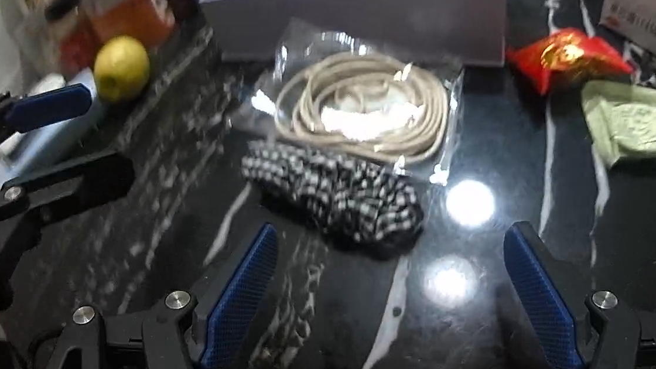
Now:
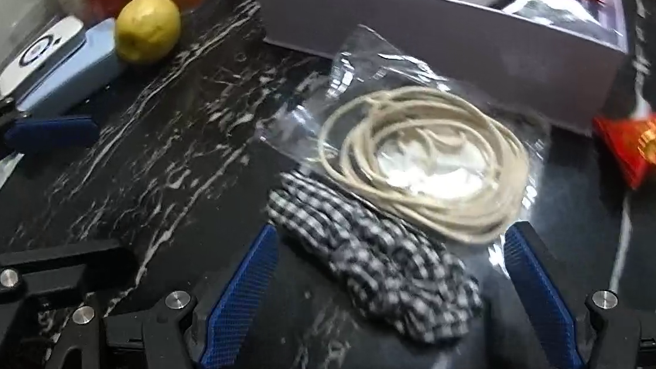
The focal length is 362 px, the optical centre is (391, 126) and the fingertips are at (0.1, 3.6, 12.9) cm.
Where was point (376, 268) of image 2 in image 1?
[325, 187]
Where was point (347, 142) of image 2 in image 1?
[295, 109]
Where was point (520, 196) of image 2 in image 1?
[444, 120]
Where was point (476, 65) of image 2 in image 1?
[390, 30]
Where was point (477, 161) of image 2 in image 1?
[400, 99]
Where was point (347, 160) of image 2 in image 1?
[296, 122]
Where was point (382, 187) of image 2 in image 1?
[327, 134]
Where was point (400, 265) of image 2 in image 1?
[344, 181]
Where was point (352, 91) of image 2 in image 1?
[291, 69]
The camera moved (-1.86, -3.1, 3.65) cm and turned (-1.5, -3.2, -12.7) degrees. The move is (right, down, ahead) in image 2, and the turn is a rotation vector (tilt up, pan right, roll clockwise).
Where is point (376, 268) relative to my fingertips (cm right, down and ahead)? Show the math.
Same point in image 1: (325, 187)
Lens distortion: small
Without the rotation = (325, 187) rotated by (1.5, 3.2, 12.7) degrees = (335, 163)
Shift in y = 163 - 268 = -105 px
Pixels from centre = 163 - 126 = 37 px
Depth = (focal length × move down - pixels from centre × move ahead) / shift = (362 × (-3.1) - 37 × 3.65) / (-105) = (-1122.2 - 135.05) / (-105) = -1257.25 / (-105) = 12.0 cm
Right of the camera ≈ -0.5 cm
Down from the camera ≈ 5.0 cm
Offset = (right, down, depth) - fingertips = (-0.5, 5.0, 12.0) - (0.1, 3.6, 12.9) = (-0.6, 1.4, -0.9) cm
If I closed now, would that point be between the fingertips? maybe
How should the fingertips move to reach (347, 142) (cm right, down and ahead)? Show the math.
Same point in image 1: (295, 109)
Lens distortion: small
Without the rotation = (295, 109) rotated by (1.5, 3.2, 12.7) degrees = (323, 82)
Shift in y = 82 - 142 = -60 px
Pixels from centre = 82 - 126 = -44 px
Depth = (focal length × move down - pixels from centre × move ahead) / shift = (362 × (-3.1) - (-44) × 3.65) / (-60) = (-1122.2 - (-160.6)) / (-60) = -961.6 / (-60) = 16.0 cm
Right of the camera = (x - centre x) × depth / focal length = (347 - 391) × 16.0 / 362 = -1.9 cm
Down from the camera = (y - centre y) × depth / focal length = (142 - 126) × 16.0 / 362 = 0.7 cm
Offset = (right, down, depth) - fingertips = (-1.9, 0.7, 16.0) - (0.1, 3.6, 12.9) = (-2.0, -2.9, 3.1) cm
If I closed now, would that point be between the fingertips? no
